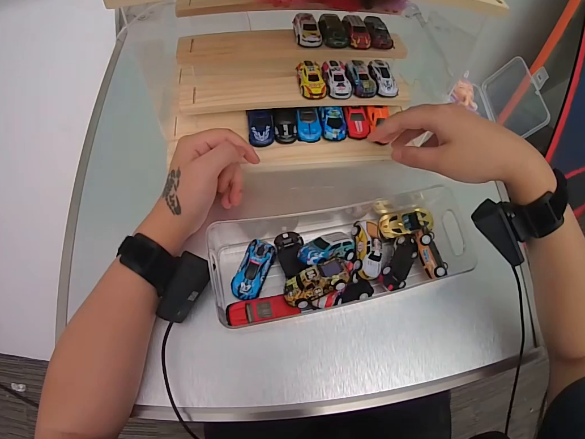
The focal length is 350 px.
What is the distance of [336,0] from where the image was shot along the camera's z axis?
0.364 metres

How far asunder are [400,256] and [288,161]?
17.7 cm

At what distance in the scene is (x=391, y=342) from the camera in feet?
1.153

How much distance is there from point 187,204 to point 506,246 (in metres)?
0.312

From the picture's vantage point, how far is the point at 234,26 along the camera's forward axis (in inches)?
19.99

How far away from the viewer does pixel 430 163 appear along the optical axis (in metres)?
0.299

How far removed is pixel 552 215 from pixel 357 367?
9.53 inches

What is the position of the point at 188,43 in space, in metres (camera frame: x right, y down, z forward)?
(-0.128, -0.218, 0.378)

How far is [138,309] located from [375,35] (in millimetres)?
415

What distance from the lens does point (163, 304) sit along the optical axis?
0.311 m

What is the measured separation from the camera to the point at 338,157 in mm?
436

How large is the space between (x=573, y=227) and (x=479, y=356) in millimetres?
189

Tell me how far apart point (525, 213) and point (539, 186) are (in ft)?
0.104

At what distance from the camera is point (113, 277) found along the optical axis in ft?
0.957

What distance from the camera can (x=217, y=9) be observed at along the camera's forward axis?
1.195 feet

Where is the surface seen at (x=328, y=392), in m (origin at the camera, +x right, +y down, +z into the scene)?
(0.038, 0.178, 0.325)

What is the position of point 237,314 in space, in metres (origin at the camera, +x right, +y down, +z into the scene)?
(-0.053, 0.093, 0.330)

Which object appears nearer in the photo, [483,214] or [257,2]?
[483,214]

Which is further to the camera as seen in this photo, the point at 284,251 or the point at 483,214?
the point at 284,251

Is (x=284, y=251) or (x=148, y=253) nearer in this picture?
(x=148, y=253)

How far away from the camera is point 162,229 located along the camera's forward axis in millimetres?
321
